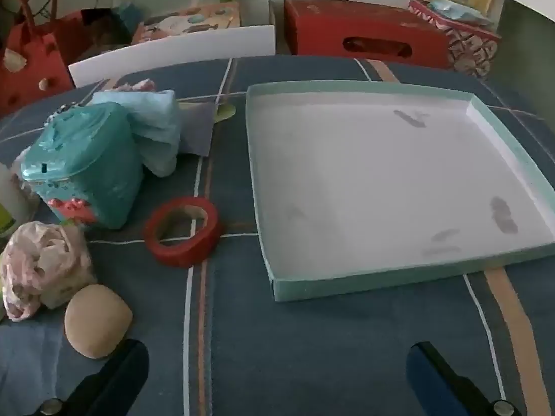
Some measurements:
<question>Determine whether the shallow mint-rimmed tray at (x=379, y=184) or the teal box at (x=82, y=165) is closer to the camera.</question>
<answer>teal box</answer>
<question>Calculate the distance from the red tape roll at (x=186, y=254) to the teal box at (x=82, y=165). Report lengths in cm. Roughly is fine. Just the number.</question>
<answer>10</answer>
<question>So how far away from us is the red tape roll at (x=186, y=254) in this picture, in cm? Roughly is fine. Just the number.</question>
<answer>21</answer>
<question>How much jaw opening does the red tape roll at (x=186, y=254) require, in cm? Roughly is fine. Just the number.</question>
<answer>6</answer>
